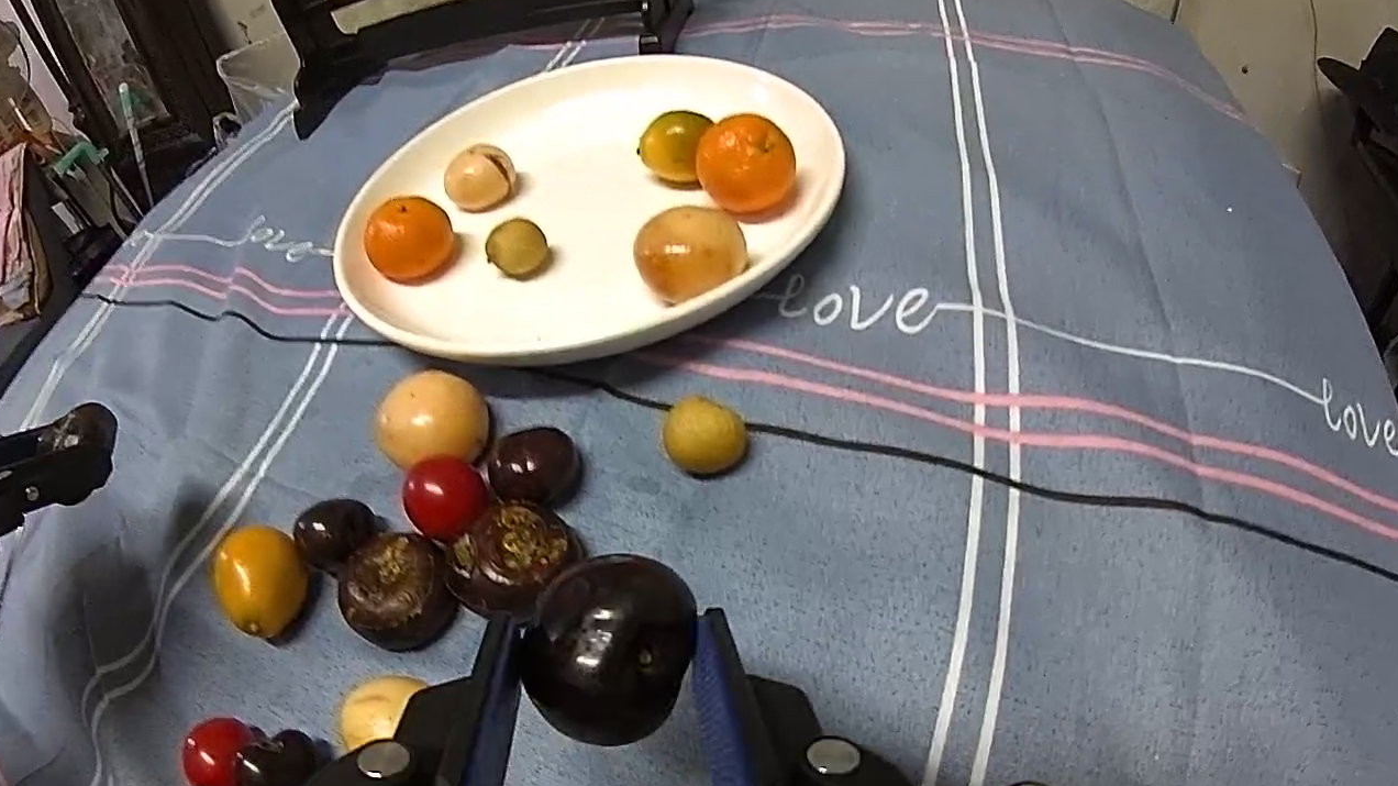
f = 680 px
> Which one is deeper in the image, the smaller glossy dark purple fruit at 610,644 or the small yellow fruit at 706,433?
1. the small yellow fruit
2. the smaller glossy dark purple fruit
1
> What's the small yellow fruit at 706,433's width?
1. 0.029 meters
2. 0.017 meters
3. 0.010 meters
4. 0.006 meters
1
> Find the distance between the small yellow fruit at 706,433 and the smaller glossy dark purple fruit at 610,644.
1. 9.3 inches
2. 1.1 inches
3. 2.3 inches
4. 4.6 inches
4
